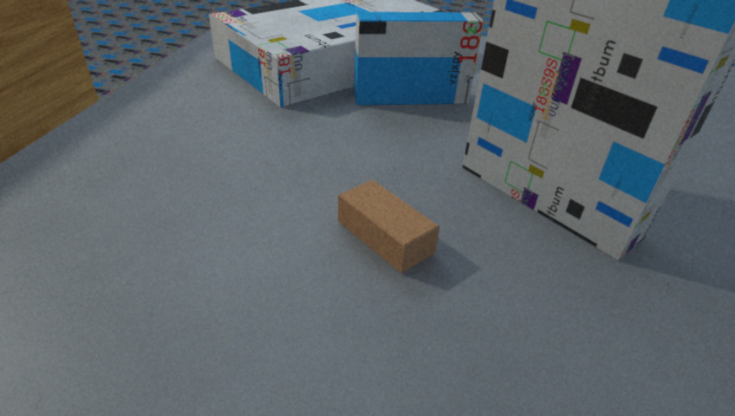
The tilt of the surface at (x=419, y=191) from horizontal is 0 deg.
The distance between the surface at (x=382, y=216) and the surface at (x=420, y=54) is 17.5 centimeters.
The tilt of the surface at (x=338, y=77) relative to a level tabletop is 90 deg.
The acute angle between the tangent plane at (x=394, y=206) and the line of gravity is 90 deg.
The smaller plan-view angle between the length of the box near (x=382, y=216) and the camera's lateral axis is 50 deg.
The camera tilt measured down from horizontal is 38 deg.
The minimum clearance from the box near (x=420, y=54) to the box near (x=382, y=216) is 13.1 centimeters.
